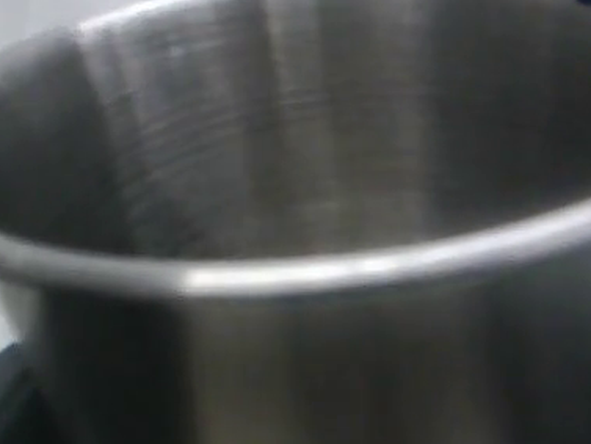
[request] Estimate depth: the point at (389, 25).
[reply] 128 mm.
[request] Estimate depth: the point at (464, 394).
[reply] 64 mm.
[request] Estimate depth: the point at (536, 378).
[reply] 67 mm.
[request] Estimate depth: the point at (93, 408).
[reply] 74 mm.
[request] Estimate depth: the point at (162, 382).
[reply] 64 mm.
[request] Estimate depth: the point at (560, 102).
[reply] 113 mm.
